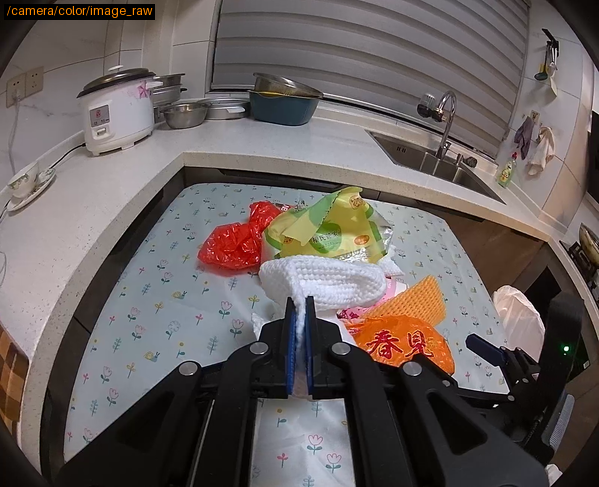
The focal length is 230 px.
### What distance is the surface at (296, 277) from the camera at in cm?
Maybe 14.4 cm.

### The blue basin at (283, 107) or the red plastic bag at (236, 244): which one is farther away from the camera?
The blue basin is the farther one.

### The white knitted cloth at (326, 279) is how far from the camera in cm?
Looks like 15.5 cm.

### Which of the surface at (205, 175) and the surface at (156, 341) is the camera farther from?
The surface at (205, 175) sits farther back.

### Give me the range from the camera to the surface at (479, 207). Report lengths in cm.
The surface at (479, 207) sits about 54.5 cm away.

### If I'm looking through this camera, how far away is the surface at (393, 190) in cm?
Looks like 53.6 cm.

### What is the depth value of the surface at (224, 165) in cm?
50.0 cm, roughly.

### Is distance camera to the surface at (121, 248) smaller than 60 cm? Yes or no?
yes

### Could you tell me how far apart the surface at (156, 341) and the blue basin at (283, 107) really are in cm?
About 74.2 cm, straight-line.

